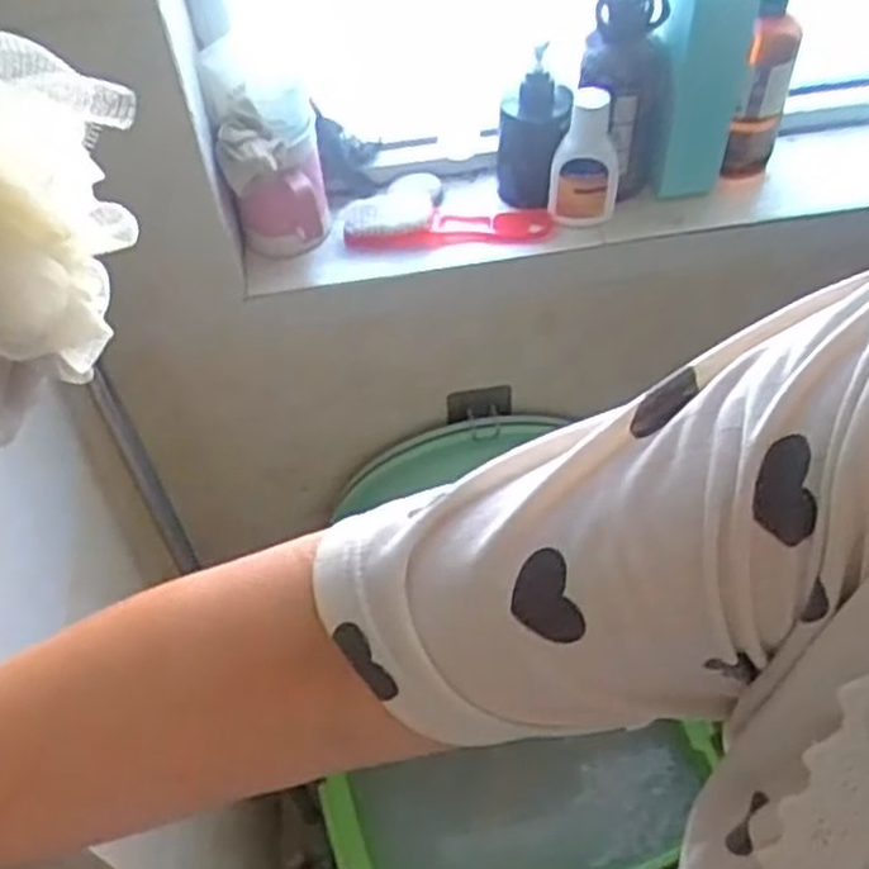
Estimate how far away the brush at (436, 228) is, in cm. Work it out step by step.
Edges: (343, 236), (553, 224)
Physical size across the view ≈ 19.8 cm
Size in pixels = sqrt((553 - 343)^2 + (236 - 224)^2) = 210 px
Focal length ≈ 910 px
Depth = focal length * physical size / size in pixels = 910 * 19.8 / 210 = 85.8 cm
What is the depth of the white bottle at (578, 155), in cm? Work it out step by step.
Edges: (593, 86), (579, 226)
Physical size across the view ≈ 12.3 cm
Size in pixels = sqrt((593 - 579)^2 + (226 - 86)^2) = 141 px
Depth = focal length * physical size / size in pixels = 910 * 12.3 / 141 = 79.4 cm
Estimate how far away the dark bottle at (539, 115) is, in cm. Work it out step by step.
Edges: (546, 41), (523, 209)
Physical size across the view ≈ 15.5 cm
Size in pixels = sqrt((546 - 523)^2 + (209 - 41)^2) = 170 px
Depth = focal length * physical size / size in pixels = 910 * 15.5 / 170 = 83.0 cm
